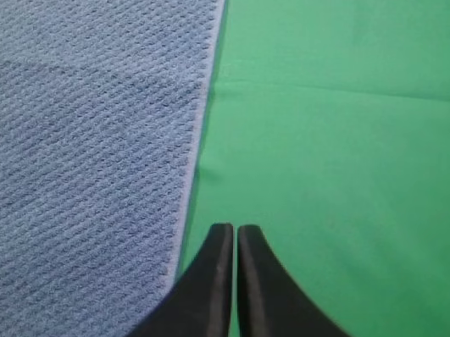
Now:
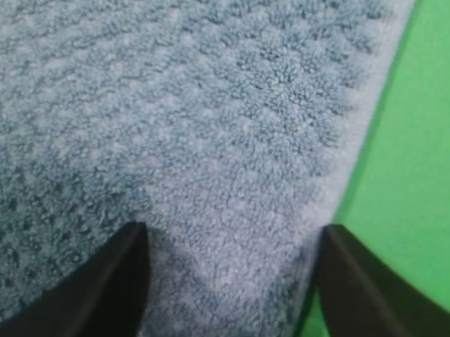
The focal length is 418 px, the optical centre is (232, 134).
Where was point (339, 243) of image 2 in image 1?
on the gripper
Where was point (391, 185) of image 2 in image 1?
[239, 31]
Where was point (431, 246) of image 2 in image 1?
[257, 48]
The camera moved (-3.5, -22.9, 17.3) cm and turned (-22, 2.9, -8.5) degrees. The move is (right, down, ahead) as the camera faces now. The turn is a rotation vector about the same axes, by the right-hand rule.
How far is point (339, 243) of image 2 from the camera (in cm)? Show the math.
Same point in image 1: it moves with the camera, so can't triangulate
Depth by eye ≈ 10.5 cm
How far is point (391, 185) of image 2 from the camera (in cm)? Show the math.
Same point in image 1: (239, 31)
Lens distortion: small
Without the rotation = (239, 31) rotated by (22, -2.9, 8.5) degrees = (249, -166)
Shift in y = -166 - 185 = -351 px
Pixels from centre = -166 - 134 = -300 px
Depth = (focal length · move down - pixels from centre · move ahead) / shift = (418 · (-22.9) - (-300) · 17.3) / (-351) = (-9572.2 - (-5190)) / (-351) = -4382.2 / (-351) = 12.5 cm
